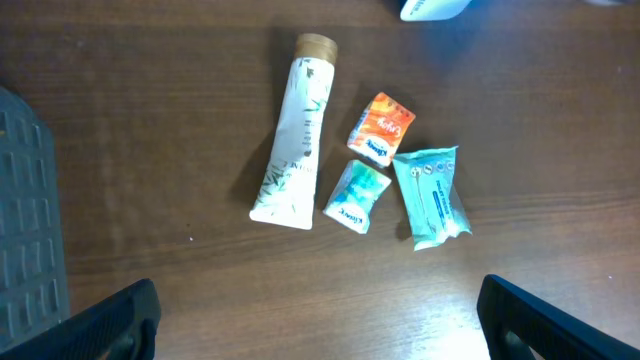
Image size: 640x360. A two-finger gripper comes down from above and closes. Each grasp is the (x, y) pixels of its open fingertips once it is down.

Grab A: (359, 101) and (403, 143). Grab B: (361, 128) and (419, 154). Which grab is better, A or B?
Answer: A

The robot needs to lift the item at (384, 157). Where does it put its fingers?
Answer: [[350, 115], [399, 147]]

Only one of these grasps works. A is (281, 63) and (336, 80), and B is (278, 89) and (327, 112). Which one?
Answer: B

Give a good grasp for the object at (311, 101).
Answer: [[267, 125], [324, 139]]

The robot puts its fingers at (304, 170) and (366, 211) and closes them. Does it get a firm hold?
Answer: No

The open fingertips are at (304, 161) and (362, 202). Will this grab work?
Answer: No

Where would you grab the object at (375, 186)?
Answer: [[328, 181], [374, 208]]

